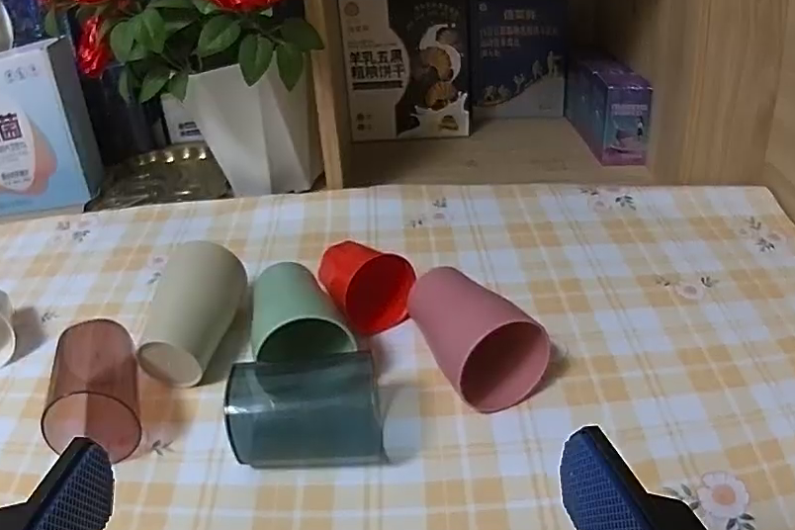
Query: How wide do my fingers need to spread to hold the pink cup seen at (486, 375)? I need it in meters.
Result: 0.064 m
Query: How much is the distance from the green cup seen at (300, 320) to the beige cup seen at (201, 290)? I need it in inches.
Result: Around 3.4 in.
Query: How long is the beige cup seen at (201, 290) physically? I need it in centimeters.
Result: It comes to about 11.9 cm.
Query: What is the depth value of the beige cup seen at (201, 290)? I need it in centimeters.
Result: Maybe 46.4 cm.
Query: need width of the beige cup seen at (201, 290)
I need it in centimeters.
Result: Something like 6.3 cm.
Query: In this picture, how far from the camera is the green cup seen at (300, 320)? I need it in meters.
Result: The green cup seen at (300, 320) sits about 0.437 m away.
